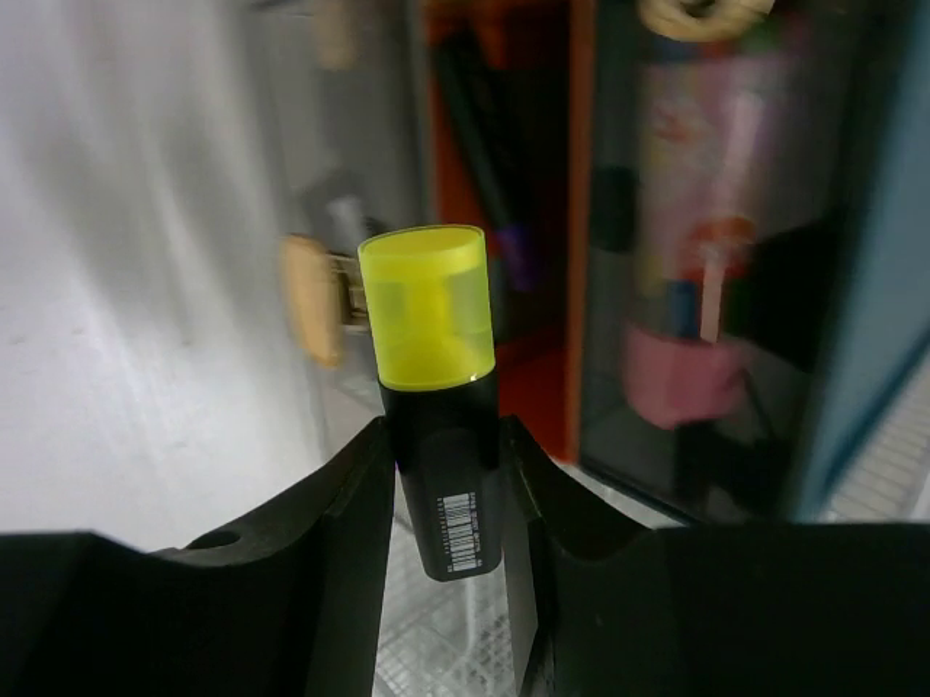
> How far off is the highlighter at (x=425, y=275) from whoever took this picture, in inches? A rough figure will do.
4 in
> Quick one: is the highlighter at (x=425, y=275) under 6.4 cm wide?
yes
